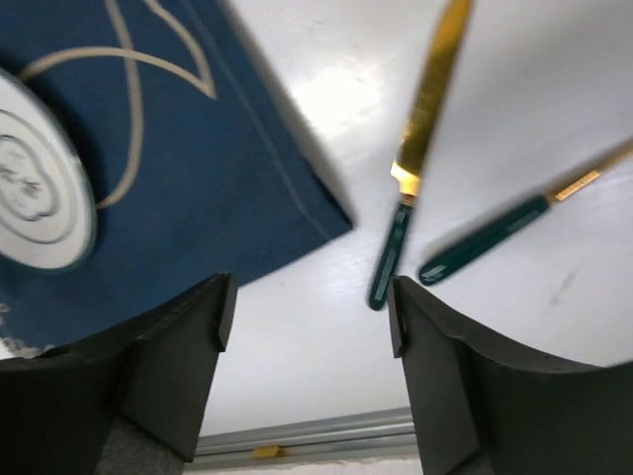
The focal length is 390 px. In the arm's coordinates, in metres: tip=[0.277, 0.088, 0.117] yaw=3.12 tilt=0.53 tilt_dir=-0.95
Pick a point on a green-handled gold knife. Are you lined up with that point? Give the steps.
Green-handled gold knife: at (447, 40)
Spot straight below the gripper: (372, 195)
Gap right in the image ≈ 0.033 m
Gap up in the image ≈ 0.086 m
Image right, in the arm's axes = (cos(yaw), sin(yaw)) = (cos(3.12), sin(3.12)) = (-1.000, 0.022)
Image up, in the arm's axes = (-sin(yaw), cos(yaw)) = (-0.022, -1.000)
Move = gap right × image right + gap up × image up = 0.033 × (-1.000, 0.022) + 0.086 × (-0.022, -1.000) = (-0.035, -0.085) m
New position = tip + move = (0.277, 0.088) + (-0.035, -0.085) = (0.242, 0.003) m
Distance to move = √((-0.035)² + (-0.085)²) = 0.092 m
Lined up (within 0.02 m)? 0.092 ≥ 0.02, so no
